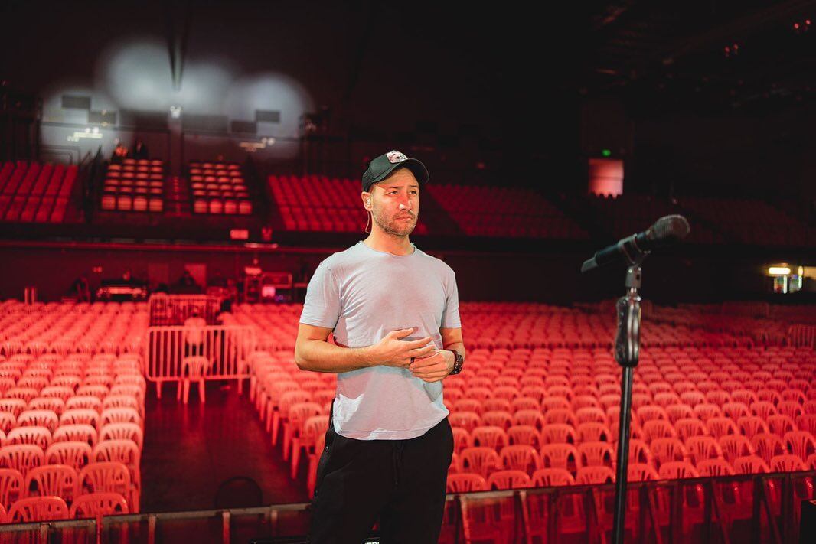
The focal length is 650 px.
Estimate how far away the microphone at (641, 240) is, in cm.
183.0
